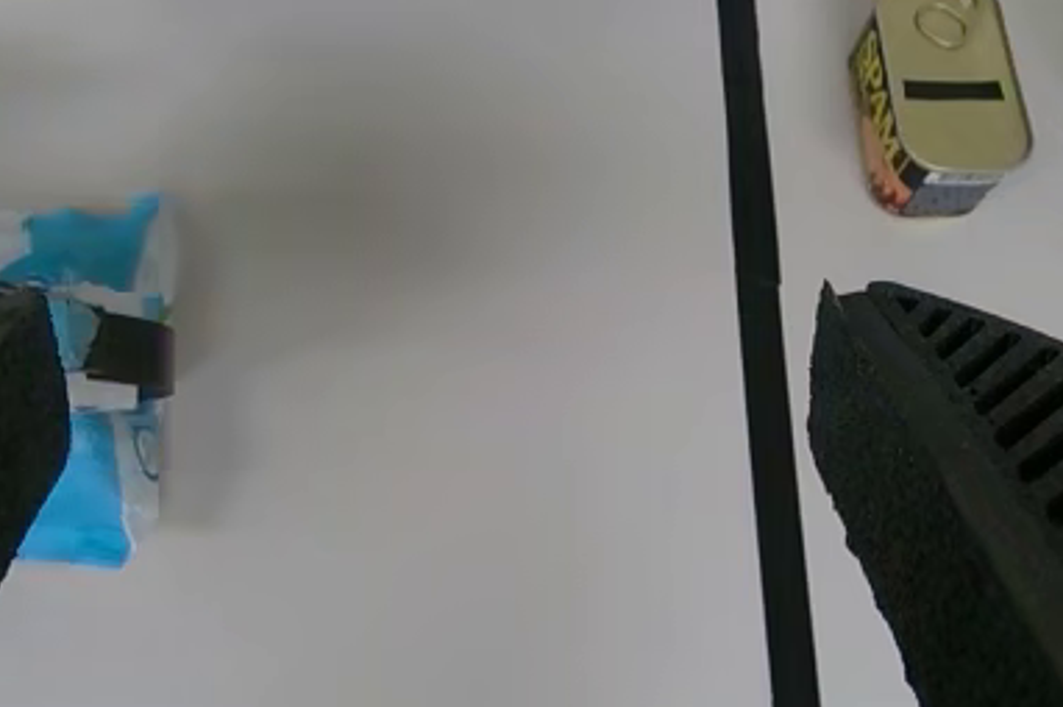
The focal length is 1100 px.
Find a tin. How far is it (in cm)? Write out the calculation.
Location: (939, 93)
Opposite edges: (858, 105), (1018, 82)
Apparent size = √((1018 - 858)² + (105 - 82)²) = 162 px
Real size ≈ 6.6 cm
Distance from the camera = focal length · real size / apparent size = 1100 · 6.6 / 162 = 44.8 cm
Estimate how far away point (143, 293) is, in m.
0.427
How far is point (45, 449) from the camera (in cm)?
11.0
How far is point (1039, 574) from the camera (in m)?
0.072
